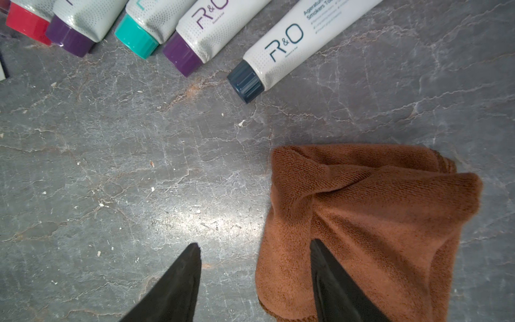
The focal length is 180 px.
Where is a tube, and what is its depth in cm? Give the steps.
Position in the image: (315, 20)
Opposite edges: (285, 15), (314, 52)
Size in pixels = sqrt((314 - 285)^2 + (52 - 15)^2) = 47 px
Actual size: about 3.4 cm
Depth = focal length * actual size / size in pixels = 180 * 3.4 / 47 = 13.0 cm
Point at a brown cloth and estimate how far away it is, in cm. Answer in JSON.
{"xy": [385, 201], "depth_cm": 13.8}
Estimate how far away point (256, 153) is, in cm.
17.2
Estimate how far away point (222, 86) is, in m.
0.17
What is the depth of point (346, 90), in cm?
15.8
